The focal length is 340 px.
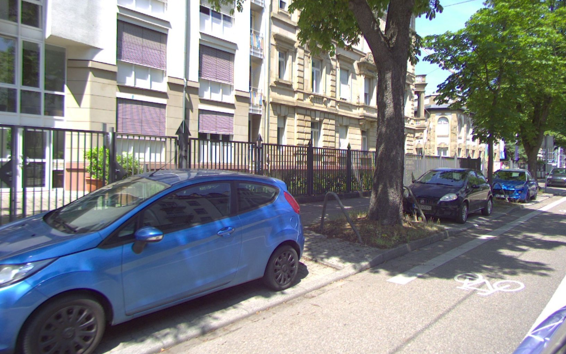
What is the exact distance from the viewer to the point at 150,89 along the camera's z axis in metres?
14.0

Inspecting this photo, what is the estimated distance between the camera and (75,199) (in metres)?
3.79

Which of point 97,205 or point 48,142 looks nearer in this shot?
point 97,205

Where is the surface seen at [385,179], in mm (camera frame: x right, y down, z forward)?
(2234, 50, 7719)

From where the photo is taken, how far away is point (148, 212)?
466 cm

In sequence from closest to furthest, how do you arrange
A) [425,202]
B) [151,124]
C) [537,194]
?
[425,202]
[151,124]
[537,194]

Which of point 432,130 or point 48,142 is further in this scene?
point 432,130

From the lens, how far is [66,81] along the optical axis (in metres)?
12.1

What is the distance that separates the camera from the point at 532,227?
928cm

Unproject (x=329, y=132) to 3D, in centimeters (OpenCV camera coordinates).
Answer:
(306, -287, 2295)

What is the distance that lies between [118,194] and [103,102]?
10.9m

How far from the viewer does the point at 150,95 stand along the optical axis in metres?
14.0

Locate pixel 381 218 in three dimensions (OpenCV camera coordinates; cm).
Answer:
(213, 87, 775)

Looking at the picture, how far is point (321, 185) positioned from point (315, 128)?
23.3 ft

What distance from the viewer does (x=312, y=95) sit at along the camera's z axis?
21307 mm

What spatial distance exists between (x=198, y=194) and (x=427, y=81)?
32298 millimetres

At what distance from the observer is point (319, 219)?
29.0ft

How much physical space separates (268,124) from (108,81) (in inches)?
342

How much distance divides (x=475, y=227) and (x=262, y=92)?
12.6 meters

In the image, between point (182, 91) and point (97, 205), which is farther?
point (182, 91)

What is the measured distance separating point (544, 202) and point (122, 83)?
61.7 ft

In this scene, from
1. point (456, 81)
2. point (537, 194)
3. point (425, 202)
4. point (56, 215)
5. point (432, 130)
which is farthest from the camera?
point (432, 130)

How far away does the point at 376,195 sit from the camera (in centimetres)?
799
